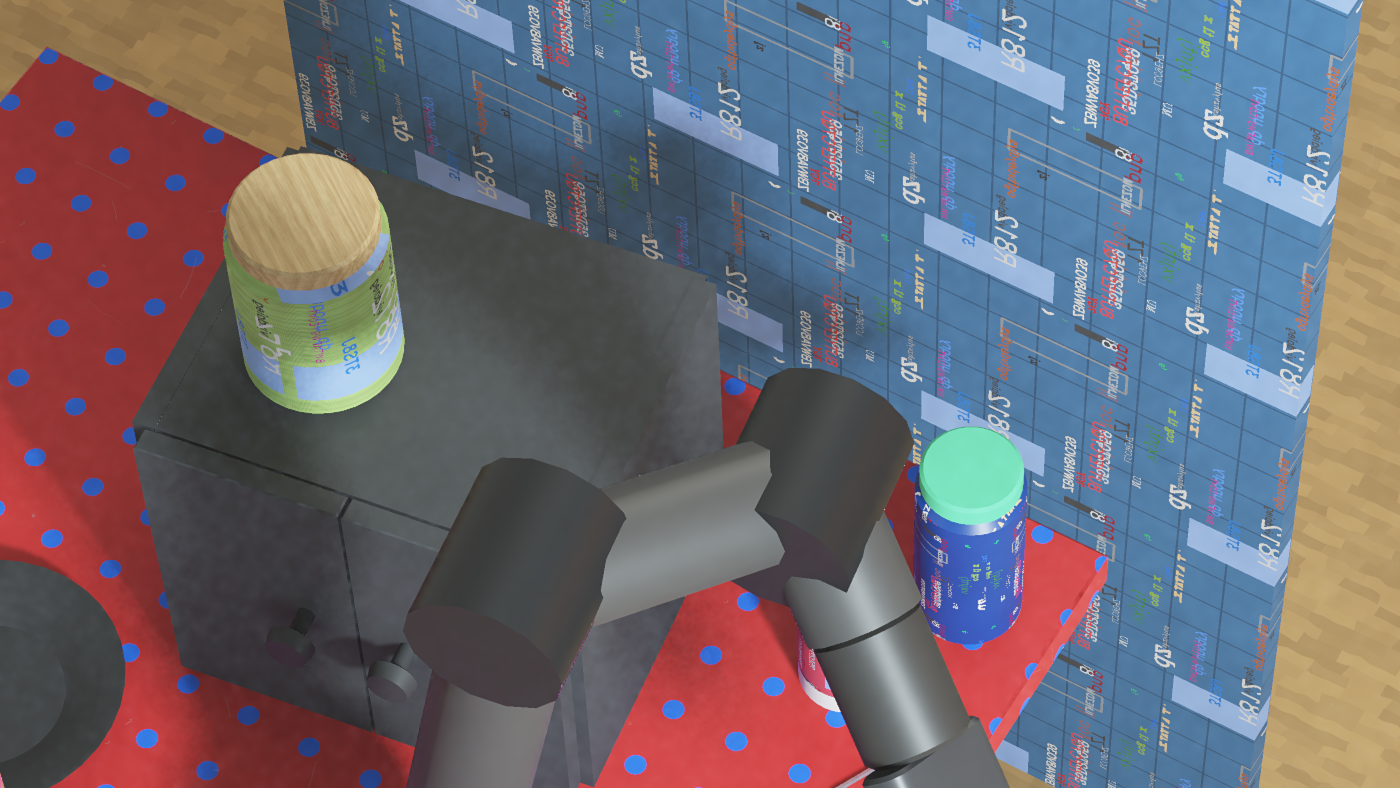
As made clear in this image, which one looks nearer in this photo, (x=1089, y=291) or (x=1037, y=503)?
(x=1089, y=291)

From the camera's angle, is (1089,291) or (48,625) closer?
(48,625)

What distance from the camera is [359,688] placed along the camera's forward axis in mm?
2729

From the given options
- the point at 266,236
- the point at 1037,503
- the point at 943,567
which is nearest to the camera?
the point at 266,236

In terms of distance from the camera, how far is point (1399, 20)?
13.082 ft

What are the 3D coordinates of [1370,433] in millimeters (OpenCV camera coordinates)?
(509, 30, 3767)

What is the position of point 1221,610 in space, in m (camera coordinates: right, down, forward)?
(0.345, 0.143, 3.288)

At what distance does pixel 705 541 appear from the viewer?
2285 mm

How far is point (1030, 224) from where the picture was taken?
306.2cm

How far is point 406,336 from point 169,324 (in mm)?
326

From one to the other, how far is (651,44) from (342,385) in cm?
61.0

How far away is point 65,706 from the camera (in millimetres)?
2779

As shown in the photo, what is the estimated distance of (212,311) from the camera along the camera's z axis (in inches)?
104.54

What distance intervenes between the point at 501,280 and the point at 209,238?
0.36 m

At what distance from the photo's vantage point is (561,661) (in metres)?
2.23

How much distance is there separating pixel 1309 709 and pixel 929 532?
995 mm

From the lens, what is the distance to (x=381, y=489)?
258.9 cm

